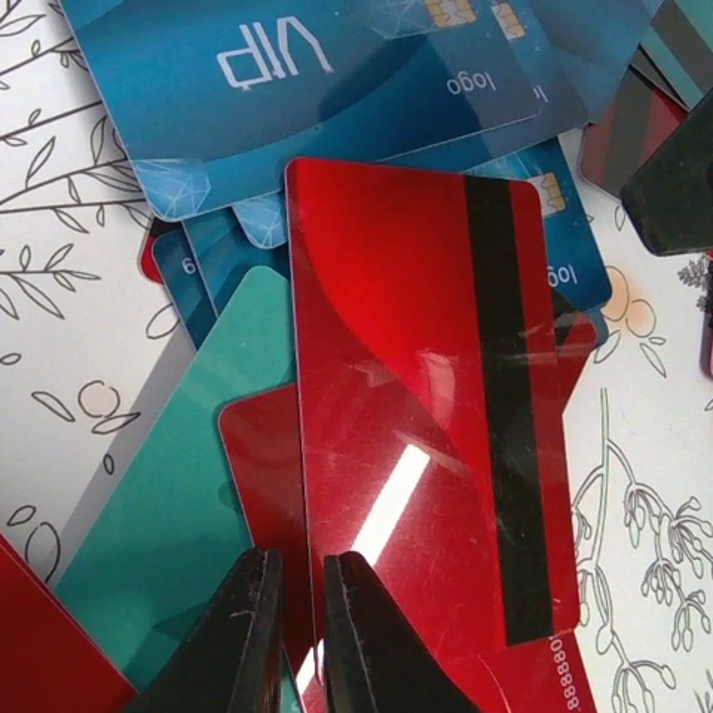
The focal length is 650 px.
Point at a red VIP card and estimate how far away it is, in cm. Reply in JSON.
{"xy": [422, 312], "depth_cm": 11.2}
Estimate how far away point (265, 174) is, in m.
0.107
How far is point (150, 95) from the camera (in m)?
0.103
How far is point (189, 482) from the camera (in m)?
0.096
